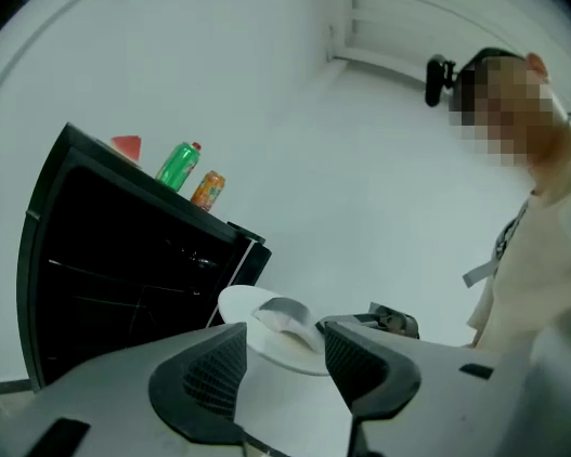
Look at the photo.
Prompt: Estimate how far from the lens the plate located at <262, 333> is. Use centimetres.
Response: 12.8 cm

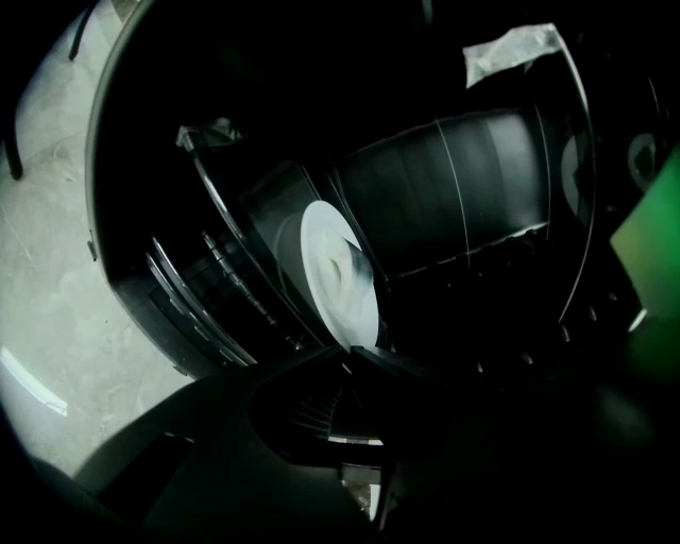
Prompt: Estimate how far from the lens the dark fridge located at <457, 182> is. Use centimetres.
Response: 22.3 cm

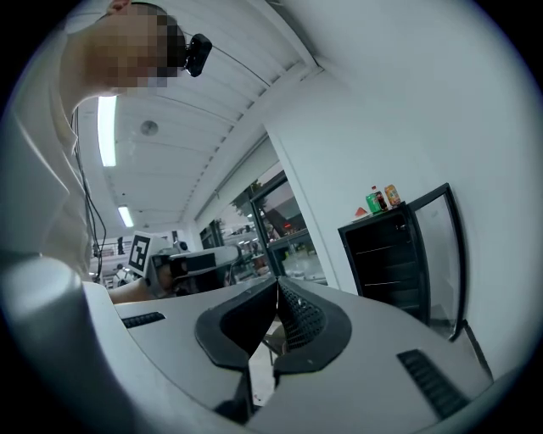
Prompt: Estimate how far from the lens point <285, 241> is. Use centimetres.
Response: 168.6 cm

